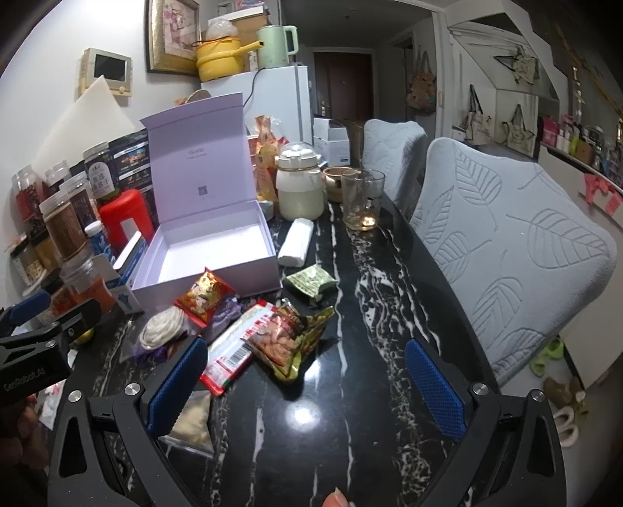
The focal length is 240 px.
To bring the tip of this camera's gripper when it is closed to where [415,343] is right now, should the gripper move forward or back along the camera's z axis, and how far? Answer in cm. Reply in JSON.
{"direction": "back", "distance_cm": 3.0}

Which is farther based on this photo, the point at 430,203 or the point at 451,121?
the point at 451,121

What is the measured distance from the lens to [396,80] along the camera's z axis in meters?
2.35

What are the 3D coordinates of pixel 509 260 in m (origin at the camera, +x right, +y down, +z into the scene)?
(0.307, -0.009, 0.267)

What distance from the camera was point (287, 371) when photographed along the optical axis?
0.677 ft

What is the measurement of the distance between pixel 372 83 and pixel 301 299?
3.98 meters

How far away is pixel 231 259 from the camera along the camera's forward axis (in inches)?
16.19

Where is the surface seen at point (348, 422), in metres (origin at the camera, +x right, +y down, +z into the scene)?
(0.040, 0.150, 0.192)

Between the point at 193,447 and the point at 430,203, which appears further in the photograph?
the point at 430,203

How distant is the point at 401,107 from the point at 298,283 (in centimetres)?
328.9

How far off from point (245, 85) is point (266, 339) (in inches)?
43.82

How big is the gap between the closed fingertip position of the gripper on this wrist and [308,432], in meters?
0.13

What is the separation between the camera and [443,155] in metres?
0.40

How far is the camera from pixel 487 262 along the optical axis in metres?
0.31

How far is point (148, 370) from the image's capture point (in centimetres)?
23.7

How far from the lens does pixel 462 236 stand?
1.225ft

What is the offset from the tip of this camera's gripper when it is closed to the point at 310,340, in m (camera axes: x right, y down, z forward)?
(0.003, 0.042, 0.118)

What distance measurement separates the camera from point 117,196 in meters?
0.34

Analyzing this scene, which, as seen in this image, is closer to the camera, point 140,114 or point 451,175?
point 451,175

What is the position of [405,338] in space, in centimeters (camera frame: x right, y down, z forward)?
(12.0, 8.8, 26.5)

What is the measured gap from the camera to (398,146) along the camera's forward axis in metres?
0.66

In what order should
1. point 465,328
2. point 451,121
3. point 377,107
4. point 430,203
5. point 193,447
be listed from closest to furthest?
point 193,447, point 465,328, point 430,203, point 451,121, point 377,107

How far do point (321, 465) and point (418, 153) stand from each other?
662 millimetres

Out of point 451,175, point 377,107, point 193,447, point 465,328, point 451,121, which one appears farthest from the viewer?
point 377,107

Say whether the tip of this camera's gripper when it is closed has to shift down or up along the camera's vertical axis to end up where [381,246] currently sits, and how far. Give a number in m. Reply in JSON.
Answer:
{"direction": "up", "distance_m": 0.072}

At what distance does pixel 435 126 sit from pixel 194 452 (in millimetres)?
2367

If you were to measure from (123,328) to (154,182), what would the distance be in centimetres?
30.7
